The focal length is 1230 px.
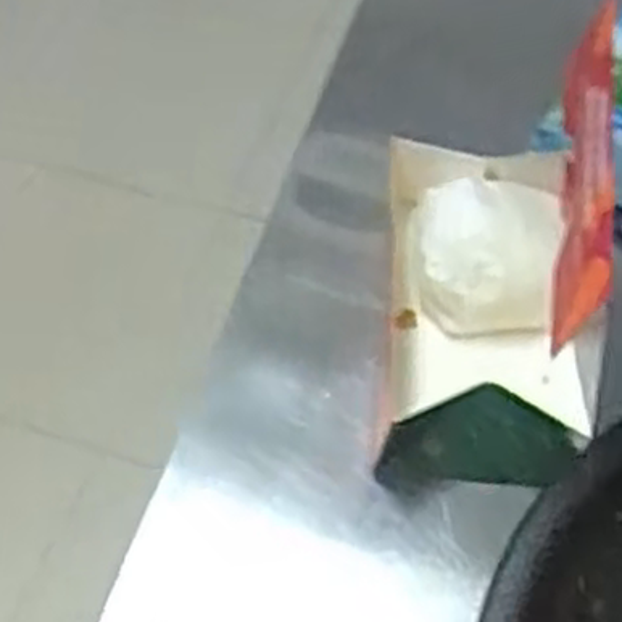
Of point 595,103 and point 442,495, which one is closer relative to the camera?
point 595,103

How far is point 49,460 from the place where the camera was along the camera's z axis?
1594 mm

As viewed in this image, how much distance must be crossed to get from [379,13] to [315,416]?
49.9 cm

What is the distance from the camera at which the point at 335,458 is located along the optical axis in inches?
24.96

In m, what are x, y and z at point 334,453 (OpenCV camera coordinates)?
(0.012, 0.073, 0.635)

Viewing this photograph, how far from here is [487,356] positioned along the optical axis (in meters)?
0.642

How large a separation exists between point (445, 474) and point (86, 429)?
41.49 inches

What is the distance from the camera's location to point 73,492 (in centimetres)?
158.6

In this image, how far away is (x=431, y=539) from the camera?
0.604m

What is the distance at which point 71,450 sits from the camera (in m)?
1.592

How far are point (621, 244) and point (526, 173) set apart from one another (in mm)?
67

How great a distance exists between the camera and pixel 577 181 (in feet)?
1.743

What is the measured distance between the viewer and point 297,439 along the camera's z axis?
63.8cm

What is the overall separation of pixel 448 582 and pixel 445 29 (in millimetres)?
584

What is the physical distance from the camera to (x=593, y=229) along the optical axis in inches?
19.84

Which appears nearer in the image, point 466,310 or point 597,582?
point 597,582

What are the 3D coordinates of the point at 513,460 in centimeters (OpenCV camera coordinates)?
(9.8, 7.2, 59.4)

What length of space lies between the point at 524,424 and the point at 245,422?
0.146m

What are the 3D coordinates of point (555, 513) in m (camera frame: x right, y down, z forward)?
(0.108, 0.090, 0.546)

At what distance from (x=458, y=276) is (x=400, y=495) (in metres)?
0.115
